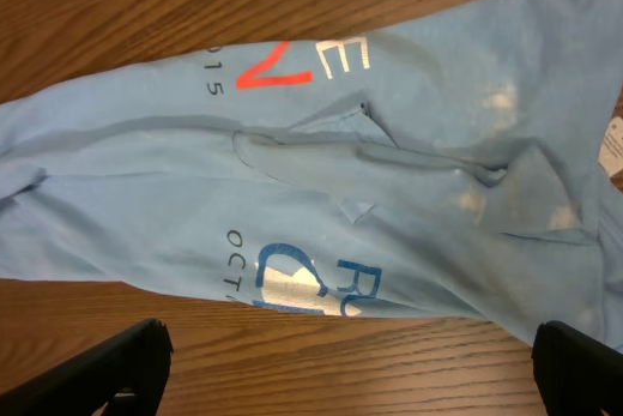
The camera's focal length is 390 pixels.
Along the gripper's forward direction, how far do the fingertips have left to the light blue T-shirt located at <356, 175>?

It's 15.6 cm.

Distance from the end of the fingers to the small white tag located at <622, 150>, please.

About 20.8 cm from the small white tag located at <622, 150>.

